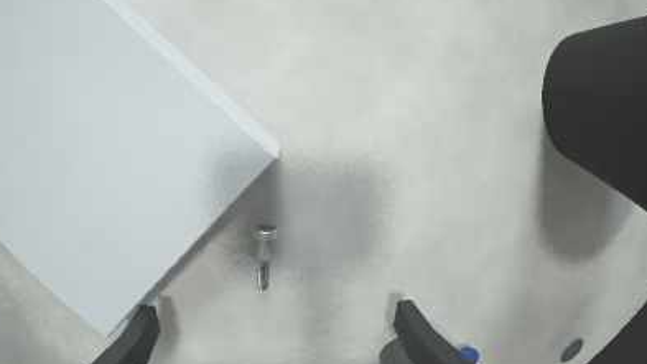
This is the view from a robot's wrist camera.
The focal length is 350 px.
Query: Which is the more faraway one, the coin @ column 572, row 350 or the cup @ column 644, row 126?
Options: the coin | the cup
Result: the coin
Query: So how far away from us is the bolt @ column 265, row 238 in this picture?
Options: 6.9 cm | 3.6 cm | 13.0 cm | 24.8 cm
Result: 13.0 cm
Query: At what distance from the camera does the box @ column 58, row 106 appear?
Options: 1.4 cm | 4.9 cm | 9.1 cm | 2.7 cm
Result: 9.1 cm
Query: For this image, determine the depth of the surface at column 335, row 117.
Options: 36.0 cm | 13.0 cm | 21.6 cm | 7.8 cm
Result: 13.0 cm
